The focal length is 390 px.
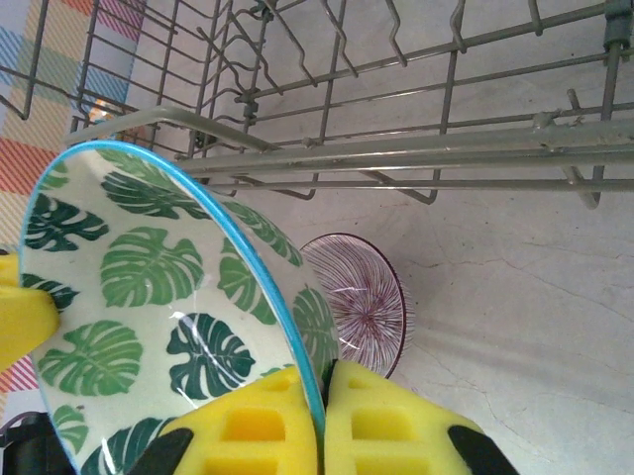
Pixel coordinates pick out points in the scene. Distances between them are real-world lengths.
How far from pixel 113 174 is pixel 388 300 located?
0.220 meters

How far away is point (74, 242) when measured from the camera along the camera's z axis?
128 millimetres

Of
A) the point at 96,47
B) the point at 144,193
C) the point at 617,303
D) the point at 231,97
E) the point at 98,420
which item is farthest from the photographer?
the point at 96,47

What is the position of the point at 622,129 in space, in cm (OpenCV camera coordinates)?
(7.5, -2.6, 9.3)

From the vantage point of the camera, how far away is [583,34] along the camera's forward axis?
0.240 m

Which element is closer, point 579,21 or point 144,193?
point 144,193

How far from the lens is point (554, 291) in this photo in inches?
9.06

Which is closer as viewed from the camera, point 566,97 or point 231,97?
point 566,97

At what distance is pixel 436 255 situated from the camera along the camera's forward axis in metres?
0.282

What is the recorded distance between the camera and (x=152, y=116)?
0.495 feet

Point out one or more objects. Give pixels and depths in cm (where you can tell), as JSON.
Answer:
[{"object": "tabletop", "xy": [525, 298], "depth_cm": 24.0}, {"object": "dish rack", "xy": [416, 152]}]

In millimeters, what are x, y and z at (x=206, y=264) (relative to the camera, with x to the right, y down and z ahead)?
(-39, 9, 142)

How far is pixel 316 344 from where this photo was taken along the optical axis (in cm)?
7.9

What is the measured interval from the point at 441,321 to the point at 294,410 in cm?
22.5

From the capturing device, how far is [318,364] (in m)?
0.076

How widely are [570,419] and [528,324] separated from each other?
0.054 meters

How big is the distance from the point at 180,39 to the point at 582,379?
0.667 meters

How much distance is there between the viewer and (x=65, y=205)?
11.7 cm
